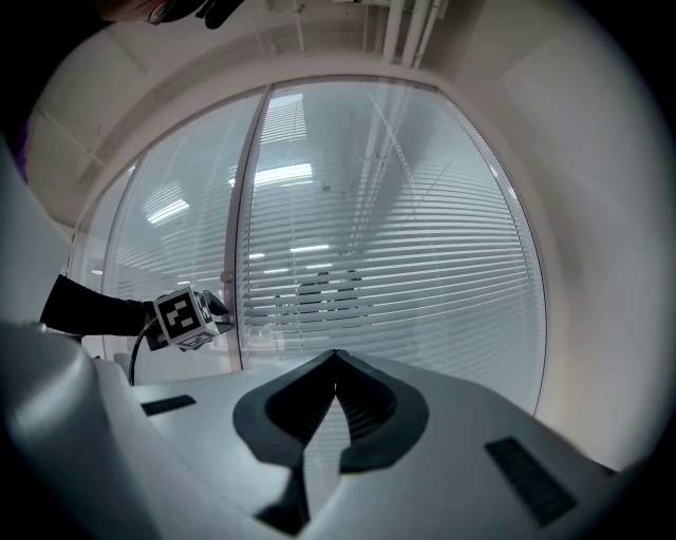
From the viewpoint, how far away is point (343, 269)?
38.8 centimetres

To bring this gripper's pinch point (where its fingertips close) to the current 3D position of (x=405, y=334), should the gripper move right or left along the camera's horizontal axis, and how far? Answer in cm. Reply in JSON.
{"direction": "right", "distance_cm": 16.9}

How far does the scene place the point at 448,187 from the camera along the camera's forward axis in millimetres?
428

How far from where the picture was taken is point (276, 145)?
0.48 m

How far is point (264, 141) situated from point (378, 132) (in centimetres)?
43.7

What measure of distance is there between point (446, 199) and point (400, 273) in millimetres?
296

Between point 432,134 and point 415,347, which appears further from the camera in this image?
point 432,134

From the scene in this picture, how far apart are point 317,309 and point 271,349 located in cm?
15.3

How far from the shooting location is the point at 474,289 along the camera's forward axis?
1.205ft

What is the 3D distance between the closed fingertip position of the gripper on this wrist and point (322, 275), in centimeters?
28.4

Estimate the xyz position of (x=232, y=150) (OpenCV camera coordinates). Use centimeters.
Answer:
(-42.8, -49.5, 48.9)

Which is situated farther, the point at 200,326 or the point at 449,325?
the point at 449,325

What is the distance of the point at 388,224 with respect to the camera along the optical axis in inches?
16.02

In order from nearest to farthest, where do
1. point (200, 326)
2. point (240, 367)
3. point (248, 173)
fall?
point (200, 326) < point (240, 367) < point (248, 173)

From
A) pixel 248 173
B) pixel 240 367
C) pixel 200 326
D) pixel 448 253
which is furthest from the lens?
pixel 248 173

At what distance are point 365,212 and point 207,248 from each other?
48.6 centimetres

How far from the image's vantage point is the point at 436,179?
434 mm

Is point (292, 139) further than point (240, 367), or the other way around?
point (292, 139)

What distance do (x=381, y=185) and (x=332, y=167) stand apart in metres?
0.17

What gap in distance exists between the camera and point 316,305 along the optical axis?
37.3cm

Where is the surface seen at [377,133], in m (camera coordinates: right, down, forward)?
(0.148, -0.515, 0.477)

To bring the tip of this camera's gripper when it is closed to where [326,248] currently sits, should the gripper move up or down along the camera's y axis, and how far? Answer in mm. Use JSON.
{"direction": "up", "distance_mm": 111}

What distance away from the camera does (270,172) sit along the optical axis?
45.3 centimetres

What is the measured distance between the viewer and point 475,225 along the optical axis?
1.321 ft

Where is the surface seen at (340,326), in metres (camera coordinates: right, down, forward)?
(0.006, 0.129, 0.362)

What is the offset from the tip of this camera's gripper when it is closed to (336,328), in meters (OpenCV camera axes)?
(0.004, 0.081, 0.255)

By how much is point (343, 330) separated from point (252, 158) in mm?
646
